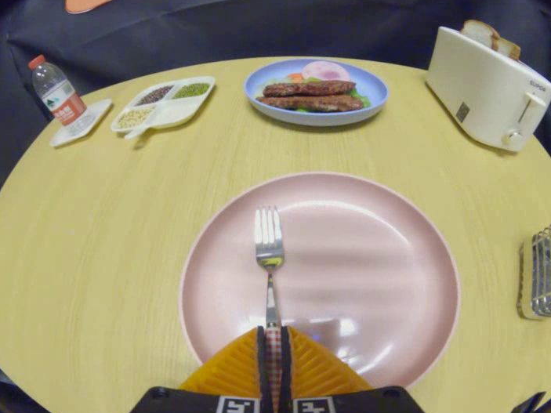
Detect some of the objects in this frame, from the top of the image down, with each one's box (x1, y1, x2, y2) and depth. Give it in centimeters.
blue plate: [245, 58, 389, 126]; 32.9 cm
white divided tray: [111, 76, 215, 139]; 31.2 cm
grilled meat: [263, 80, 355, 97]; 28.0 cm
grilled meat: [257, 95, 363, 112]; 26.3 cm
pink plate: [179, 172, 459, 386]; 18.6 cm

